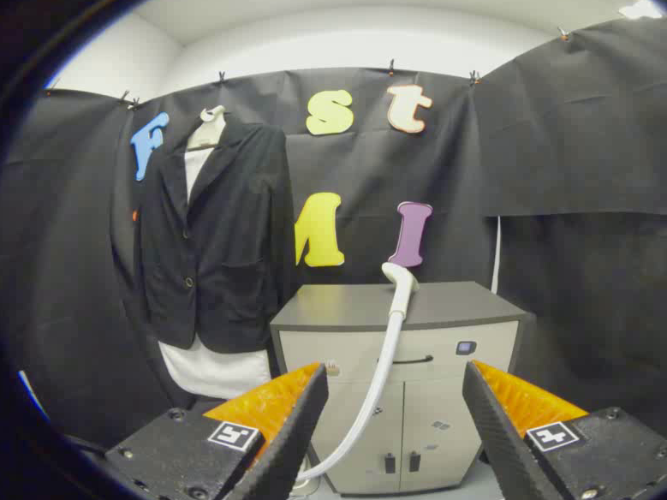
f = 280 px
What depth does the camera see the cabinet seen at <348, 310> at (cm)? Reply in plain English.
The camera sees the cabinet seen at <348, 310> at a depth of 58.7 cm.
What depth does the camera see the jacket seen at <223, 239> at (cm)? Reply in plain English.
The camera sees the jacket seen at <223, 239> at a depth of 60.9 cm.
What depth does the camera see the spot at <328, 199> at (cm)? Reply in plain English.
The camera sees the spot at <328, 199> at a depth of 104.8 cm.
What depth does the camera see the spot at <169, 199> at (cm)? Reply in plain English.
The camera sees the spot at <169, 199> at a depth of 61.0 cm.
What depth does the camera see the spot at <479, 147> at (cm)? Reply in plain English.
The camera sees the spot at <479, 147> at a depth of 92.5 cm.
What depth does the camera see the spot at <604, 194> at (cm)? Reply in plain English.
The camera sees the spot at <604, 194> at a depth of 40.4 cm.
